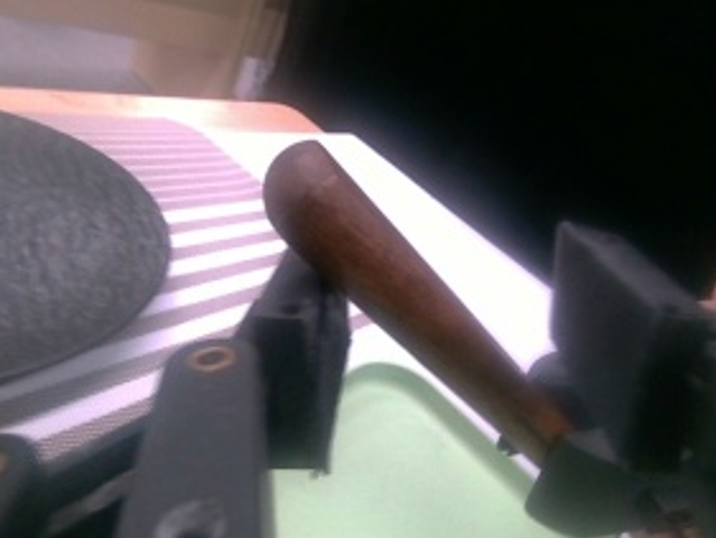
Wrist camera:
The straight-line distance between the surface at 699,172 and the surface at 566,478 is 39.9 in.
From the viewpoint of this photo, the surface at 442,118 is 47.2 in away.
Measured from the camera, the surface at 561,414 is 4.2 in away.
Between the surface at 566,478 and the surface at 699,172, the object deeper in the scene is the surface at 699,172.
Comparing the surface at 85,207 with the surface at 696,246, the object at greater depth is the surface at 696,246.
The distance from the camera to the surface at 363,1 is 50.4 in.
